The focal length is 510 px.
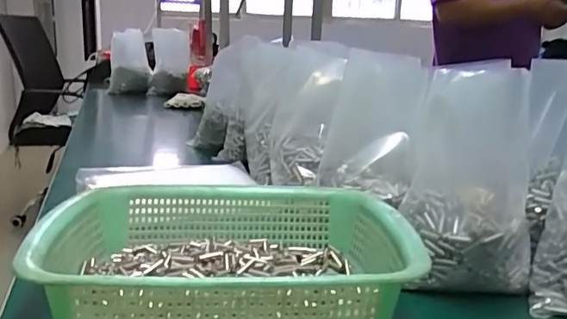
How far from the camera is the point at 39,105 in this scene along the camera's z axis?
2512 millimetres

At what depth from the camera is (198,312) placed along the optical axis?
0.350 metres

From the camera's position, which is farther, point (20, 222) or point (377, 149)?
point (20, 222)

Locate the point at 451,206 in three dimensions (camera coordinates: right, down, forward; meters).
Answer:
(0.163, 0.045, 0.495)

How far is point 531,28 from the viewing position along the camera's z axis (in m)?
1.700

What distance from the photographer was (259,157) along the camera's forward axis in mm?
826

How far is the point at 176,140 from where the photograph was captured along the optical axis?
5.774 ft

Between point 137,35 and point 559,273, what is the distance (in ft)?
4.657

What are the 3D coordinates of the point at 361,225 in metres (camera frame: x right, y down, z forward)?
(0.078, 0.066, 0.514)

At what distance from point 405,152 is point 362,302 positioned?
0.925 feet

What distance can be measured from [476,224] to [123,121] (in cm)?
160.1

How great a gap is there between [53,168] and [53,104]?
332 mm

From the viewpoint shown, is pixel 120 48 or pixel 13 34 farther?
pixel 13 34

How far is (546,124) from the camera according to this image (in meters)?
0.560

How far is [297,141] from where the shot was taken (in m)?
0.719

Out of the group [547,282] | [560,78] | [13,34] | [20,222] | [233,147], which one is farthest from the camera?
[20,222]

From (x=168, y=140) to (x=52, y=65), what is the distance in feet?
2.958

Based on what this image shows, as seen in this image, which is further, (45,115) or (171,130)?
(45,115)

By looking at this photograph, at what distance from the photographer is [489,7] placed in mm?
1623

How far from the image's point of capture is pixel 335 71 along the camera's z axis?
0.740 meters

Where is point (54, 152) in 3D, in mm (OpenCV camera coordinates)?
(-1108, -35, 2476)

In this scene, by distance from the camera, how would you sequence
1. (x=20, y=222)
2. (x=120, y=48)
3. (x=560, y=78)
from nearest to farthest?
(x=560, y=78) < (x=120, y=48) < (x=20, y=222)

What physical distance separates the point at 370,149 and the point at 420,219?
0.111 meters
